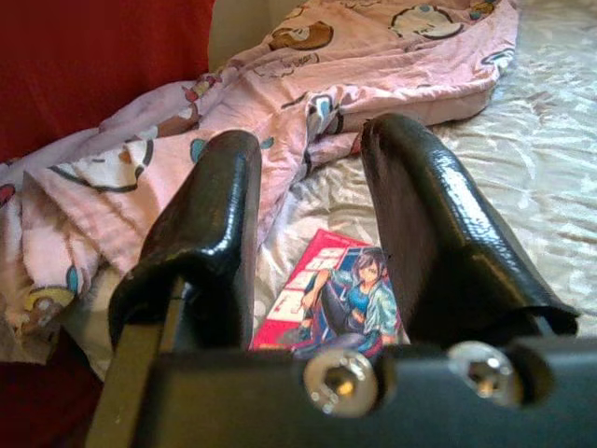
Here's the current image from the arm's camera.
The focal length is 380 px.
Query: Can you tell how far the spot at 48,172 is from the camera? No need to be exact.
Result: about 19 inches
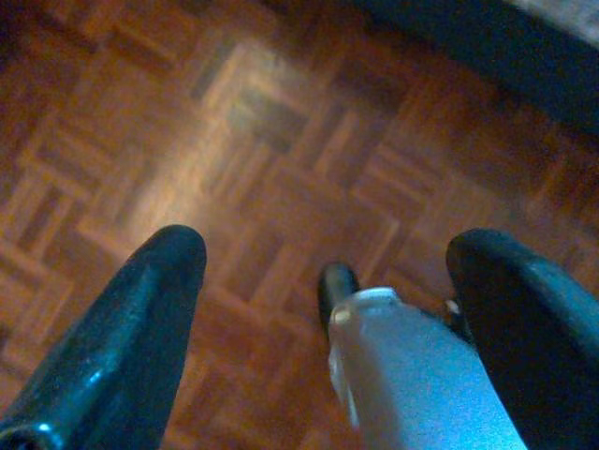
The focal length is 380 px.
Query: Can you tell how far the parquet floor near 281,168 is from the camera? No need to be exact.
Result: about 25 inches
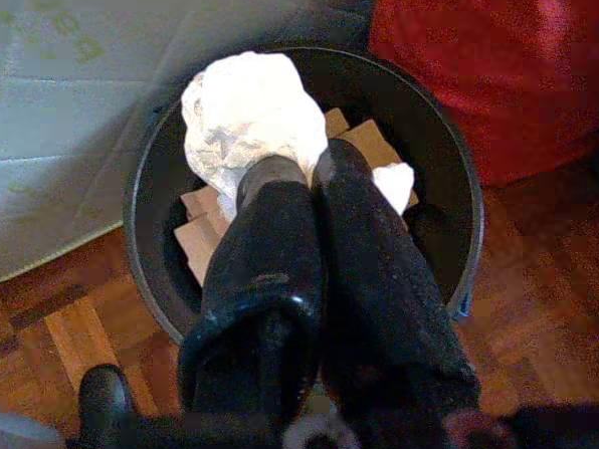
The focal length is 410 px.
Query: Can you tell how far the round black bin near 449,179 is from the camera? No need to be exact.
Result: about 13 inches
